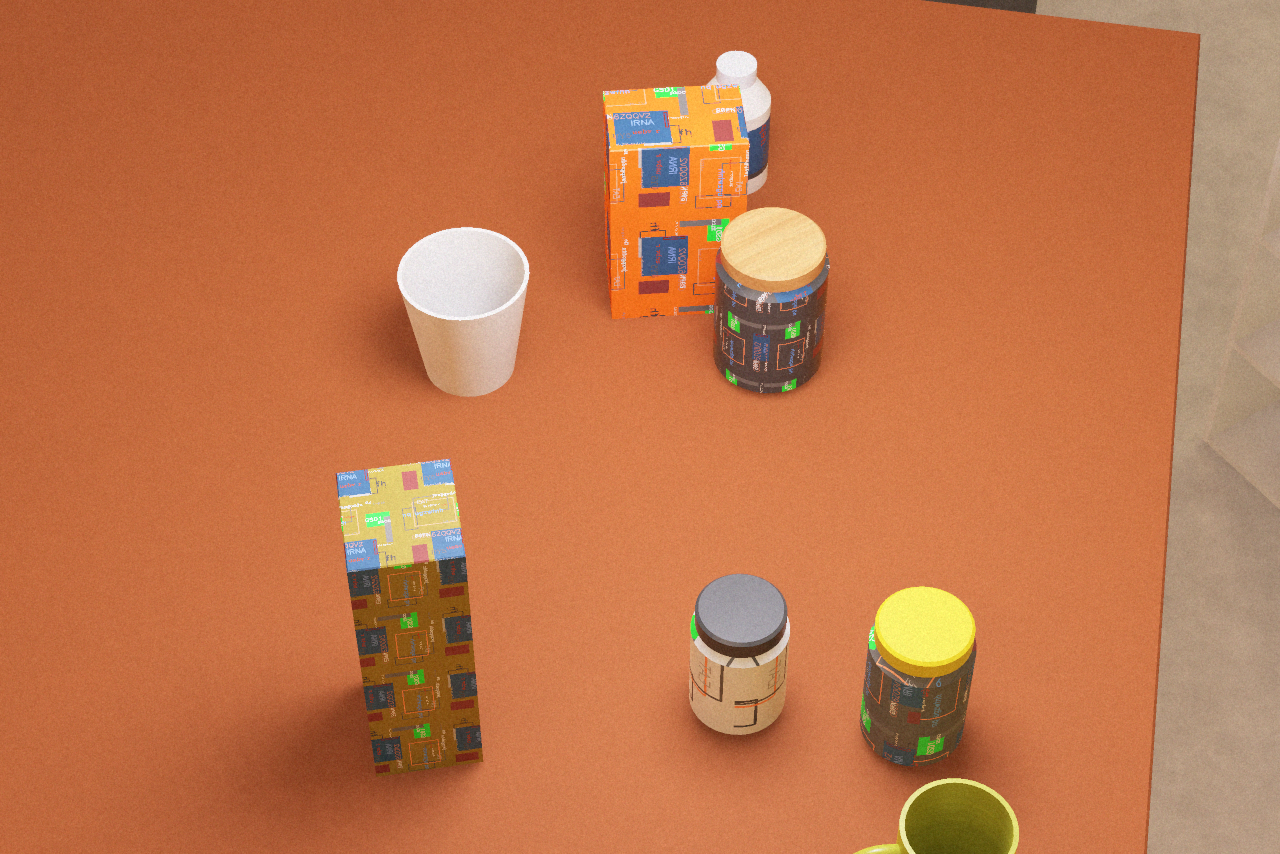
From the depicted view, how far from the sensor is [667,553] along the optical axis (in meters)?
1.63

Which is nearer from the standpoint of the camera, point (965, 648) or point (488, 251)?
point (965, 648)

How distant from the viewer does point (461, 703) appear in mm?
1472

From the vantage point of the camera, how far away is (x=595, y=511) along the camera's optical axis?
1.66 metres

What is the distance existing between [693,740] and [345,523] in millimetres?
287

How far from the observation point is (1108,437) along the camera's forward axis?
1.70m

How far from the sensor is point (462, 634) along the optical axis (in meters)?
1.42

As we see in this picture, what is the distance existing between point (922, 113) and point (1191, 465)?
1.13 m

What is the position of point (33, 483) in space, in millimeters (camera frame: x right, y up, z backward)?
(-416, -39, -1674)

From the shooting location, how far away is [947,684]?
1452 mm

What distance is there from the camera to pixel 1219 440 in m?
2.94

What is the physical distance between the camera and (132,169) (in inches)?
74.26

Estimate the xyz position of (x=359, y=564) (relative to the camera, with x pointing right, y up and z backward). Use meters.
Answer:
(-0.157, -0.077, -1.365)

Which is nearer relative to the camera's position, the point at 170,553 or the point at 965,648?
the point at 965,648

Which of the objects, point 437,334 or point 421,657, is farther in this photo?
point 437,334

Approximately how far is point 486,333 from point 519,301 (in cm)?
3.2

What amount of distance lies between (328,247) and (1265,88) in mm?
1941
